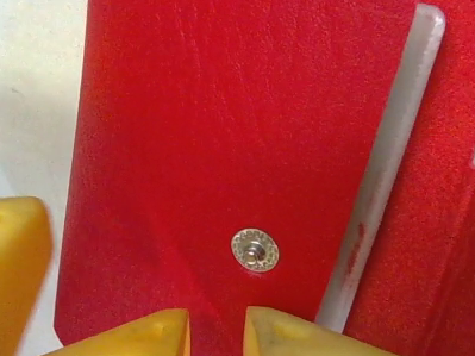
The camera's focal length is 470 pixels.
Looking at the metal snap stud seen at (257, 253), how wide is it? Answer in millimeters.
10 millimeters.
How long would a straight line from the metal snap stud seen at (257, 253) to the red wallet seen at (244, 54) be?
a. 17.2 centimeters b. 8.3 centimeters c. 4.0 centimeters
c
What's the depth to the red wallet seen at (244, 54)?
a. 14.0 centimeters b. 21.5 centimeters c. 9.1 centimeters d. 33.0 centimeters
c
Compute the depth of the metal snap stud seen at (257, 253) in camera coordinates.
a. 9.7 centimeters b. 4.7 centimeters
a
